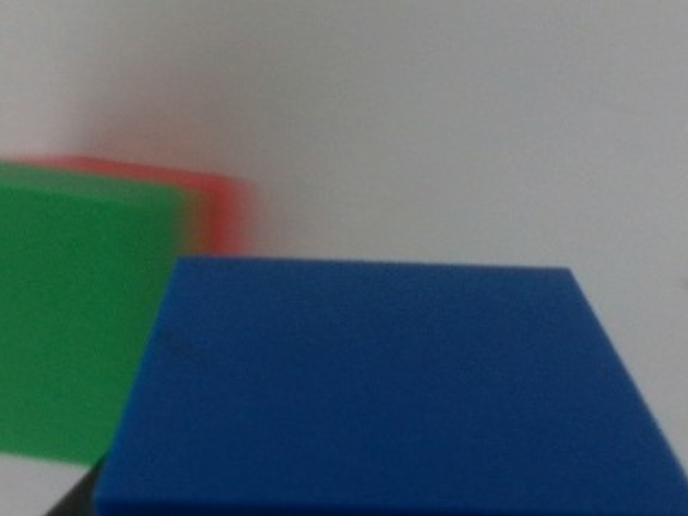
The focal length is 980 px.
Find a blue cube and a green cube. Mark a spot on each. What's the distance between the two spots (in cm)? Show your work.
Blue cube: at (392, 486), depth ~ 8.7 cm
Green cube: at (20, 253), depth ~ 17.8 cm
Gap in the image plane ~ 6.4 cm
Depth gap = 17.8 - 8.7 = 9.1 cm
Straight-line distance = sqrt(gap in the image plane**2 + depth gap**2) = sqrt(6.4**2 + 9.1**2) = 11.1 cm
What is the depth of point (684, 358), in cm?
25.5
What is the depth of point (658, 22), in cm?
24.4
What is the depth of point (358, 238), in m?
0.26
